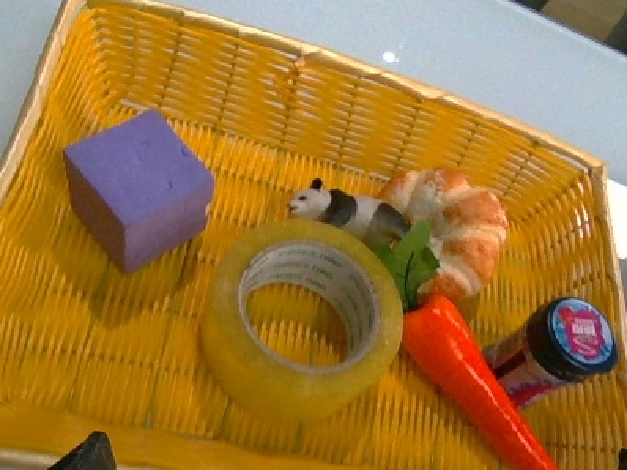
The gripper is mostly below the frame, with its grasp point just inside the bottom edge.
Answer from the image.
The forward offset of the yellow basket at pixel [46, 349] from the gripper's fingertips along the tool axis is 212 mm.
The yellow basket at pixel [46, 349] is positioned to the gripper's left.
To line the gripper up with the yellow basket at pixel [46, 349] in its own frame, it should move 148 mm to the left and 112 mm down.
